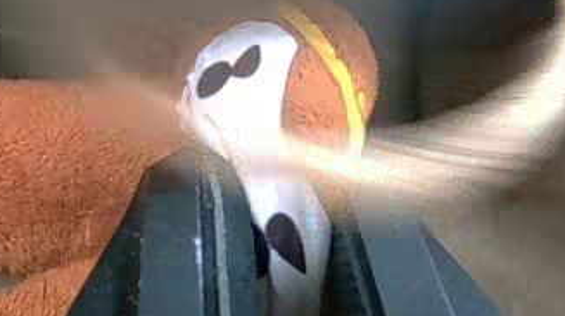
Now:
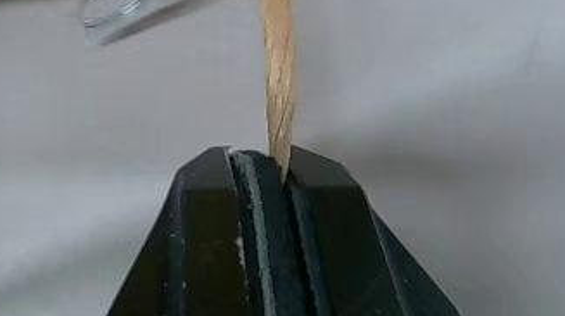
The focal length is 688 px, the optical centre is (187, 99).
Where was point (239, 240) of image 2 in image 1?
on the gripper
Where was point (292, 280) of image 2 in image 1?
on the gripper
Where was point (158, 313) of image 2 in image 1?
on the gripper
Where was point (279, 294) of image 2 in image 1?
on the gripper
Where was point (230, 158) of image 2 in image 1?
on the gripper
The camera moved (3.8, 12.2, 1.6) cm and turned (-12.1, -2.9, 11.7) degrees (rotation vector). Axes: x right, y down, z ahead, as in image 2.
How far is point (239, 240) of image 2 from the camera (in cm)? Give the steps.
In image 1: it moves with the camera, so can't triangulate
Depth by eye ~ 6.8 cm
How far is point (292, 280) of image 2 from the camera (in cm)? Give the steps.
In image 1: it moves with the camera, so can't triangulate
Depth by eye ~ 6.6 cm
